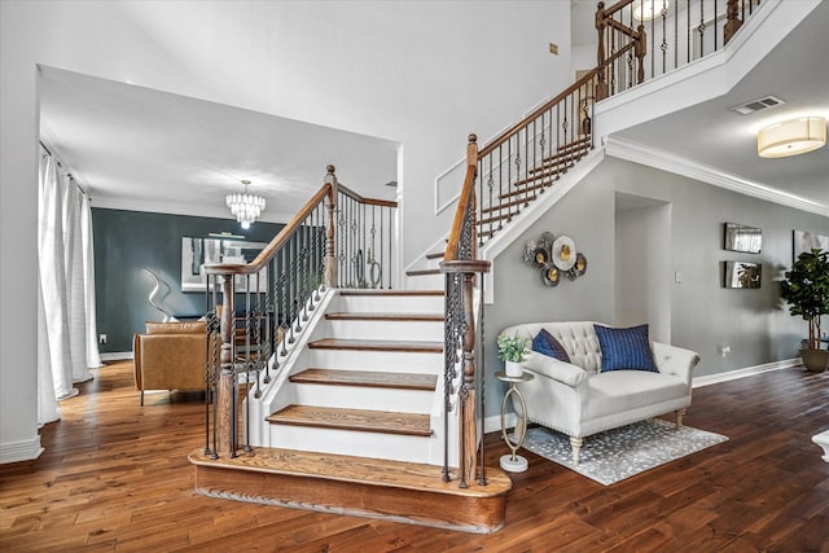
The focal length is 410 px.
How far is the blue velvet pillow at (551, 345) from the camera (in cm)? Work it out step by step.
Opposite edges: (536, 334), (570, 362)
True span: about 35.2 cm
Span in pixels = sqrt((570 - 536)^2 + (362 - 334)^2) = 44 px
Depth = focal length * true span / span in pixels = 410 * 35.2 / 44 = 328.0 cm
